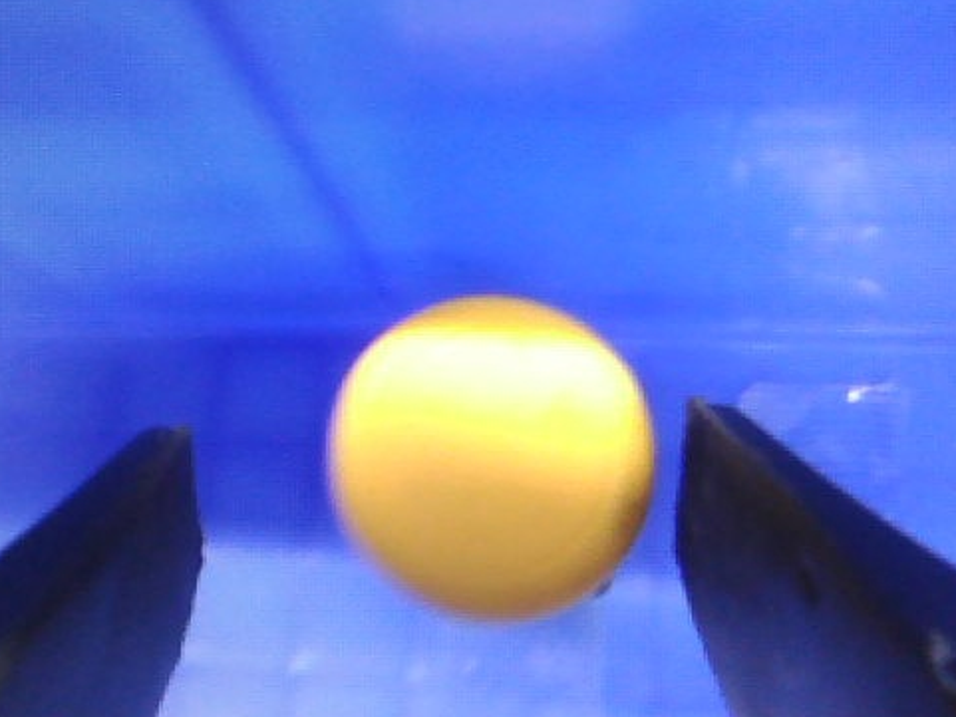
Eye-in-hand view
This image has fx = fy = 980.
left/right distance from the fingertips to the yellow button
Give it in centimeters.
Right: 0.6 cm.
